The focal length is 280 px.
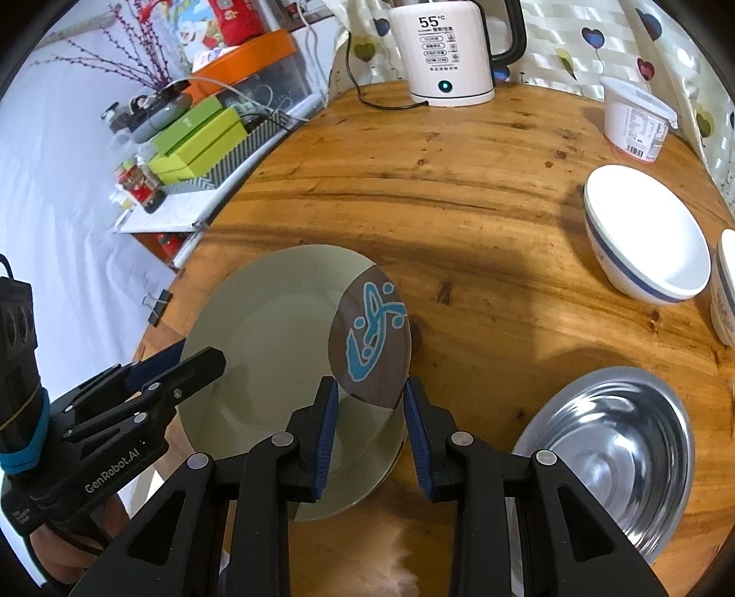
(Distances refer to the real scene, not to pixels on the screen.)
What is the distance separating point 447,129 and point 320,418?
361mm

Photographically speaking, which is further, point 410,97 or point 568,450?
point 410,97

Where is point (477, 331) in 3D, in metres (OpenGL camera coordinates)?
(0.072, -0.013, -0.172)

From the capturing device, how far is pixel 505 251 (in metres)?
0.19

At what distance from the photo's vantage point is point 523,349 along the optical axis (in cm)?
15.7

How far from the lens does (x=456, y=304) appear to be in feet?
0.61

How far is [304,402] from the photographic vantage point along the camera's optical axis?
0.467ft

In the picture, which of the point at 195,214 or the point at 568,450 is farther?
the point at 195,214

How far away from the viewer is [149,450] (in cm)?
8.0

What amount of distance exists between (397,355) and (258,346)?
0.09m

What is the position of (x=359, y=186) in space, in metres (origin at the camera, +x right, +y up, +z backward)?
(-0.008, 0.133, -0.279)

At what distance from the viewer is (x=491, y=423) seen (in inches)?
5.65

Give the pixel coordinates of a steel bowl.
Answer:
(611,454)

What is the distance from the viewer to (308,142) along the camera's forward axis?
0.38 metres

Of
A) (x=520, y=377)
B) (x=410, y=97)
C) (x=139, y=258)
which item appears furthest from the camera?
(x=139, y=258)

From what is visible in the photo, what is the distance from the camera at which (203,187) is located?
1.410 feet

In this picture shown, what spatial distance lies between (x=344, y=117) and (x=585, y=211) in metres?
0.42

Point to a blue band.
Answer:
(633, 279)

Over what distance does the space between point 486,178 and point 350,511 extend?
11.64 inches
